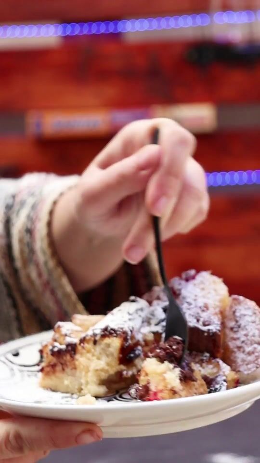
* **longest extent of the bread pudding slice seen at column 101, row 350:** 0.090 metres
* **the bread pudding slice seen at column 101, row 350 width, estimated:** 0.053 metres
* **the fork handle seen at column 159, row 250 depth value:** 0.622 metres
